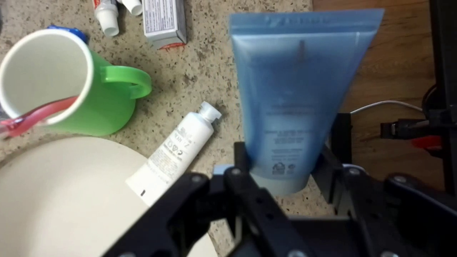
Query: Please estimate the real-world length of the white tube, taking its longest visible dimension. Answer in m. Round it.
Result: 0.11
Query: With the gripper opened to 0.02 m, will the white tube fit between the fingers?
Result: no
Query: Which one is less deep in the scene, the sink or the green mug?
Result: green mug
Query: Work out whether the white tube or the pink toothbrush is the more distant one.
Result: white tube
